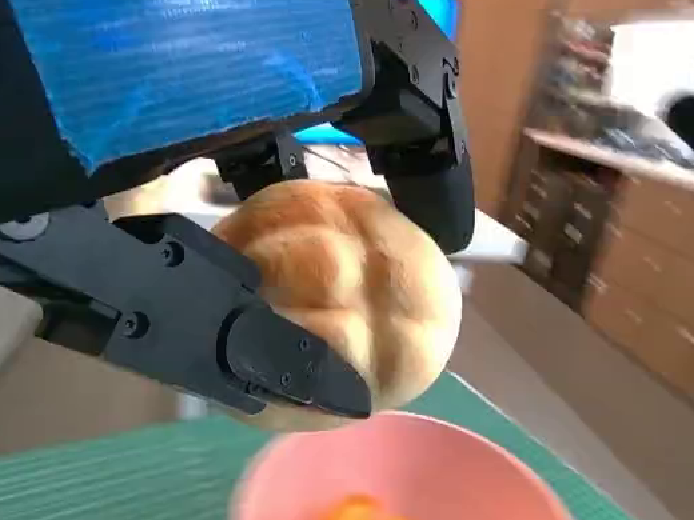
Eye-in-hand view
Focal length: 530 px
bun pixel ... (351, 296)
